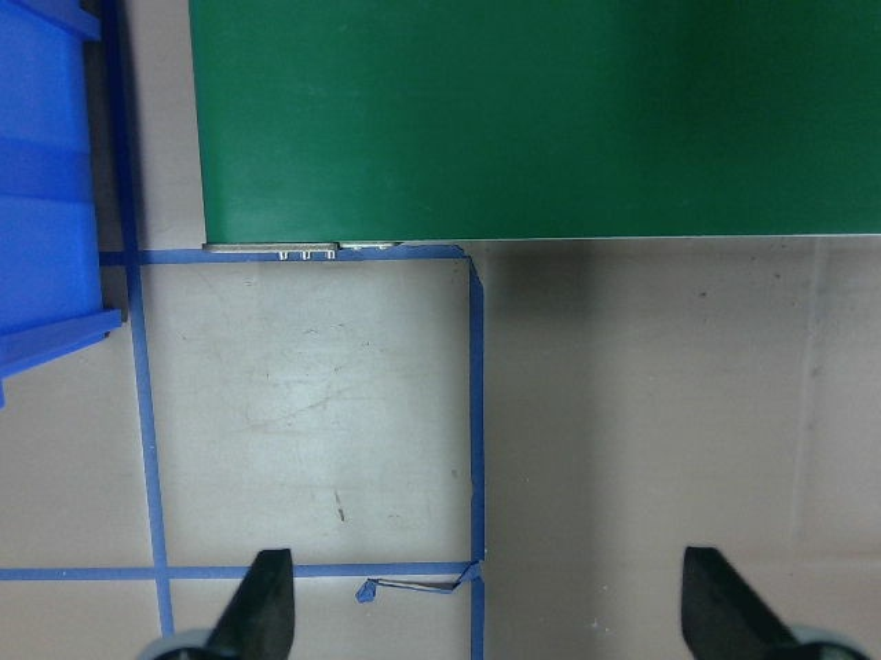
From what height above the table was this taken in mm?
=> 450 mm
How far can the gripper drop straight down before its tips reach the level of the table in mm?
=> 302 mm
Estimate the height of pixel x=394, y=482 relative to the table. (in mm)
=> 0 mm
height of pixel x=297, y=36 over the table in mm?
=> 70 mm
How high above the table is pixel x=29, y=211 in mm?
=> 78 mm
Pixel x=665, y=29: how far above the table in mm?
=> 70 mm
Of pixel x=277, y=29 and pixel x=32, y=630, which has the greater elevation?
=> pixel x=277, y=29
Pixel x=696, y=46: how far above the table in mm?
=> 70 mm
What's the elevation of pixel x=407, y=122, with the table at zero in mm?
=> 70 mm
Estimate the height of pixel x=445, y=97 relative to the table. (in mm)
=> 70 mm
